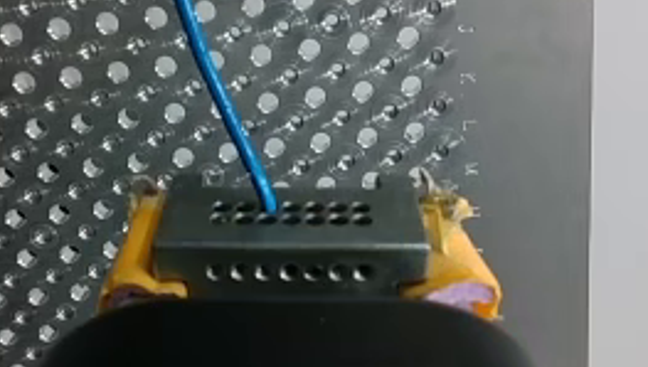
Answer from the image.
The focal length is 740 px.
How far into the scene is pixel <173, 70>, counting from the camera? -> About 30.3 cm
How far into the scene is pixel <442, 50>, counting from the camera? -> About 30.1 cm
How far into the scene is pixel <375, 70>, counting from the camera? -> About 30.3 cm
